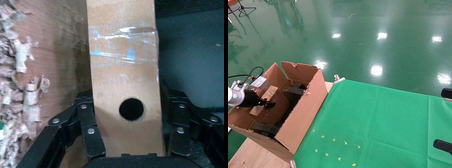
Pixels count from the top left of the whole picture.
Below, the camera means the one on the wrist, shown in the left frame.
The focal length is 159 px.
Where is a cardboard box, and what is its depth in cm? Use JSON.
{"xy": [123, 65], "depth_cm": 12.8}
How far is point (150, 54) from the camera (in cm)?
12.5
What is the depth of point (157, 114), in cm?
12.5
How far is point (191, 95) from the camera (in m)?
0.240
